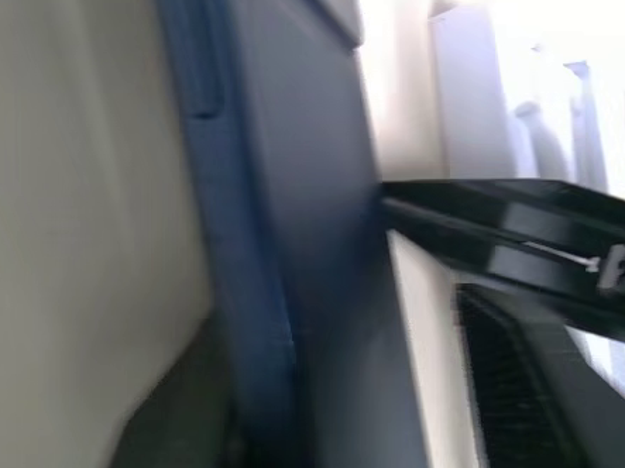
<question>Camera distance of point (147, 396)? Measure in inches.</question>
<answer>2.9</answer>
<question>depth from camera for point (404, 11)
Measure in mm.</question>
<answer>173</answer>
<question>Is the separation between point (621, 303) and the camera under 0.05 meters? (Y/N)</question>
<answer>N</answer>
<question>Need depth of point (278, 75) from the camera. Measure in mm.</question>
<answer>81</answer>
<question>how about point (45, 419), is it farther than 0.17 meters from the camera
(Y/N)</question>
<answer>N</answer>
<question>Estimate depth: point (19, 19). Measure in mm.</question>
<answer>86</answer>
